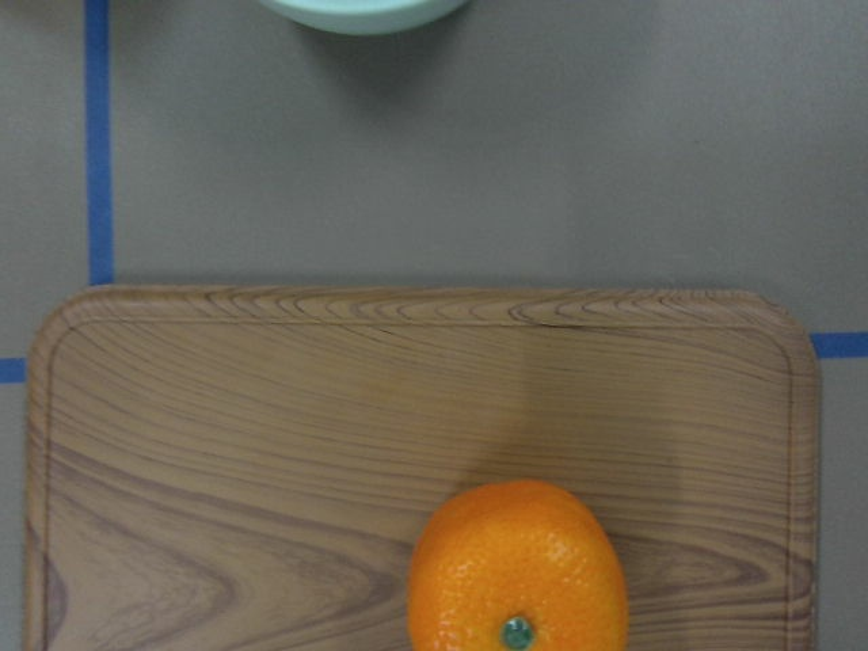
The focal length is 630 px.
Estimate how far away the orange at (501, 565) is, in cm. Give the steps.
Real span ~ 6.5 cm
Opposite edges: (411, 565), (619, 565)
Apparent span = 619 - 411 = 208 px
Distance = focal length * real span / apparent span = 630 * 6.5 / 208 = 19.7 cm
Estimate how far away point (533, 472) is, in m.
0.235
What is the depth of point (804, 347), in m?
0.236
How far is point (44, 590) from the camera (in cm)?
24.0
